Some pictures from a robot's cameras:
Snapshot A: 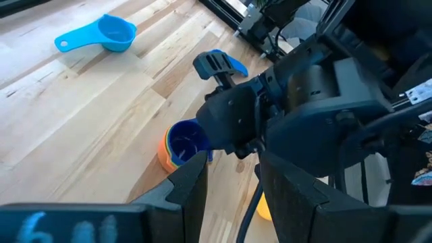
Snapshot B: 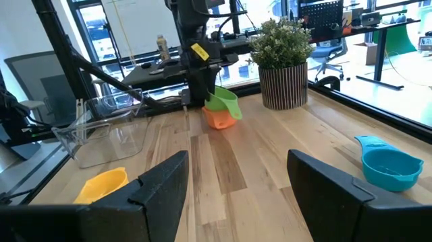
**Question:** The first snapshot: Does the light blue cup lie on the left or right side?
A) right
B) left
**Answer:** B

